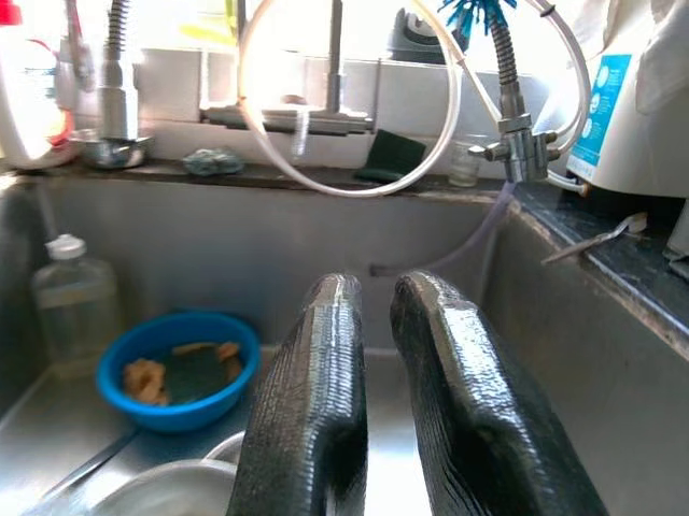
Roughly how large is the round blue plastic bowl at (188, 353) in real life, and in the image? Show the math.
Real size ≈ 14.9 cm
Opposite edges: (137, 423), (219, 313)
Size in pixels = √((219 − 137)² + (423 − 313)²) = 137 px
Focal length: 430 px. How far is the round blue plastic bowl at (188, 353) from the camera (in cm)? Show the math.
Depth = focal length × real size / size in pixels = 430 × 14.9 / 137 = 46.8 cm
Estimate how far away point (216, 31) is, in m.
0.46
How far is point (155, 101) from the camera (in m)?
0.48
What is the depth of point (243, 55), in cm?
42.6
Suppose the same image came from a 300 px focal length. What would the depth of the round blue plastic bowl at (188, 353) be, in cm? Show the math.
Depth = focal length × real size / size in pixels = 300 × 14.9 / 137 = 32.6 cm
